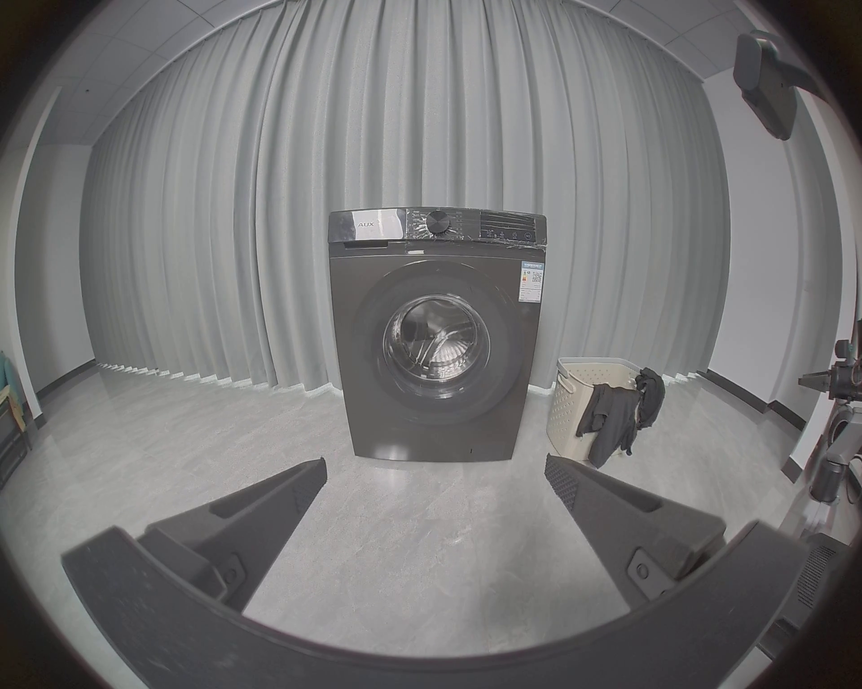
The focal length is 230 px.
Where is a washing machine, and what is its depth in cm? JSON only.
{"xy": [438, 290], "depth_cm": 59.0}
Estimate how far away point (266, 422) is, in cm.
95.7
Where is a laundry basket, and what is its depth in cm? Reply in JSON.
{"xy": [564, 407], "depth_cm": 79.2}
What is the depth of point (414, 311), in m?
0.618
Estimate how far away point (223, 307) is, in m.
1.101
